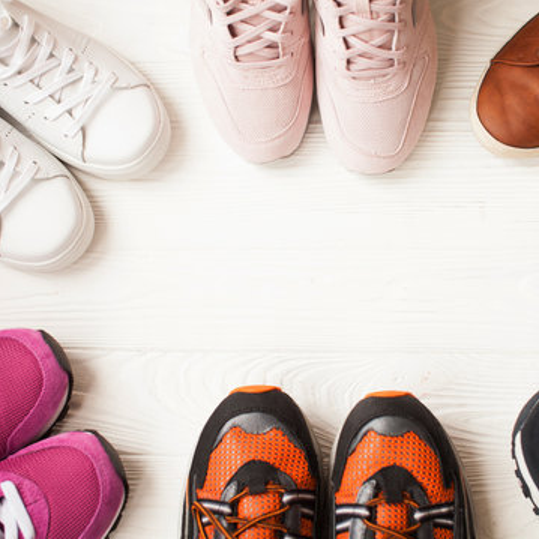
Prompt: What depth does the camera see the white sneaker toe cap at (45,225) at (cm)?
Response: 58.4 cm

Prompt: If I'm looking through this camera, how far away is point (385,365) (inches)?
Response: 23.6 in

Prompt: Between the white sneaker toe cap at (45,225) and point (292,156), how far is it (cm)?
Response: 22.8 cm

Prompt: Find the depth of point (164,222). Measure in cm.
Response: 61.7 cm

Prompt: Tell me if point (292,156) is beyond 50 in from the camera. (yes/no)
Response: No

